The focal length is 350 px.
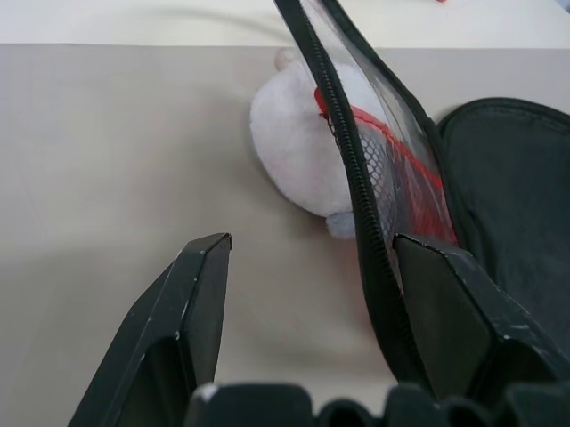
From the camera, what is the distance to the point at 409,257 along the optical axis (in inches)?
3.62

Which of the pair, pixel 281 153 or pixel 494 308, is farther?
pixel 281 153

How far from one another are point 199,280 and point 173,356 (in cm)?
1.5

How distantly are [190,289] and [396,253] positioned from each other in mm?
60

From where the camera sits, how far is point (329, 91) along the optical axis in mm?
103

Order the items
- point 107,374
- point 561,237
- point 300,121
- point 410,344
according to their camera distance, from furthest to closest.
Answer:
point 561,237 > point 300,121 > point 410,344 > point 107,374

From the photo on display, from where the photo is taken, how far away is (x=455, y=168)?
0.237m

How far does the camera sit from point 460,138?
255 mm

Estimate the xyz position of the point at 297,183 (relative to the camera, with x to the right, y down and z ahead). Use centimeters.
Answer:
(0.6, -1.5, 17.3)

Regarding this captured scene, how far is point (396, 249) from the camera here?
9.9 centimetres

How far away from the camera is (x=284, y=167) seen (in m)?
0.174

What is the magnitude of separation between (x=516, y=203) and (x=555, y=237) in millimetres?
33

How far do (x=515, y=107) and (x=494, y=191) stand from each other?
0.331ft

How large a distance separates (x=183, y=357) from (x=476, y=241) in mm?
199

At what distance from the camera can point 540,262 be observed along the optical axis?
0.217 meters

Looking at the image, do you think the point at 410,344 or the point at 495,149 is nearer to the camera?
the point at 410,344

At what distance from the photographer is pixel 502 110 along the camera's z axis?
281mm

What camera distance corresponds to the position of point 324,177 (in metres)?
0.167

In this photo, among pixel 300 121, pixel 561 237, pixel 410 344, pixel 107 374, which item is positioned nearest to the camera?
pixel 107 374

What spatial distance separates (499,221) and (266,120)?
164 millimetres

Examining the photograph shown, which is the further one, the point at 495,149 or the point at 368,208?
the point at 495,149

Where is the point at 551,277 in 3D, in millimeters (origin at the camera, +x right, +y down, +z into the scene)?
(164, 38, 213)

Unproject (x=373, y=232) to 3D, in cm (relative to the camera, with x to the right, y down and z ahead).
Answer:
(2.4, 0.5, 9.7)
